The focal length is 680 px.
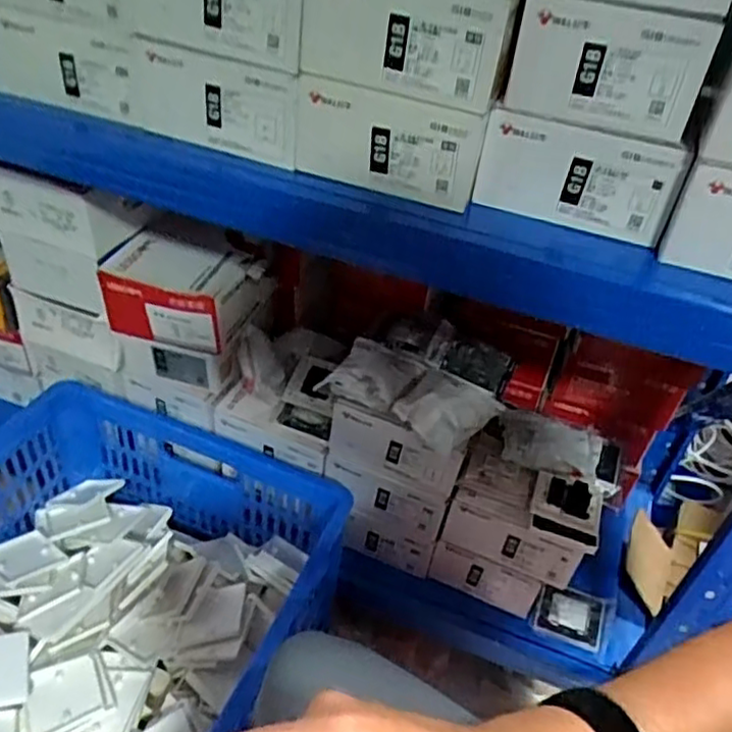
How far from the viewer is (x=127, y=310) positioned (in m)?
0.87

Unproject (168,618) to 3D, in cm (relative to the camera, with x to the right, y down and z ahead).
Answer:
(-25.5, 32.6, 87.3)

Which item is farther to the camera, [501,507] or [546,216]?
[501,507]

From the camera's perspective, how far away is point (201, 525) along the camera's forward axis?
1.02m

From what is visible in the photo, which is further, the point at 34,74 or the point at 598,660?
the point at 598,660

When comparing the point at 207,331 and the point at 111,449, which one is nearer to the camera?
the point at 207,331

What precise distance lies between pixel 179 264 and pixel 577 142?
0.53 meters

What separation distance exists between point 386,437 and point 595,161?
0.43 meters

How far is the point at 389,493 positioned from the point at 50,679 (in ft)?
1.54

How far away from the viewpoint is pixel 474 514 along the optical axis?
0.91 metres

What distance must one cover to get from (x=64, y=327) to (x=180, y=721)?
21.35 inches

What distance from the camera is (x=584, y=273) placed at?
58.9 centimetres

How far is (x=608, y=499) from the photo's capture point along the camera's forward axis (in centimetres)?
91.7

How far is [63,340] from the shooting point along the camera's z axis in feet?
3.21

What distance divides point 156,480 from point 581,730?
2.663 ft

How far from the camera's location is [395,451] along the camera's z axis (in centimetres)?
88.0

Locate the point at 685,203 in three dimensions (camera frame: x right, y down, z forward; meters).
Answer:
(0.259, -0.132, 0.548)

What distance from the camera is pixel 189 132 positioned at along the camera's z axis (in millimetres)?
667

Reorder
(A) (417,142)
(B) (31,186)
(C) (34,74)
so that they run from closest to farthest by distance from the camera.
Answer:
(A) (417,142), (C) (34,74), (B) (31,186)

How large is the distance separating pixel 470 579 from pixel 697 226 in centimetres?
61.9

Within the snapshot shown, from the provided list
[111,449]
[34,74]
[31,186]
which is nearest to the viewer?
[34,74]

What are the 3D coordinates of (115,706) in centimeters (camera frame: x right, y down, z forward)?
(-29.4, 39.9, 79.3)

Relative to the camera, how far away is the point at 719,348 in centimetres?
57.5
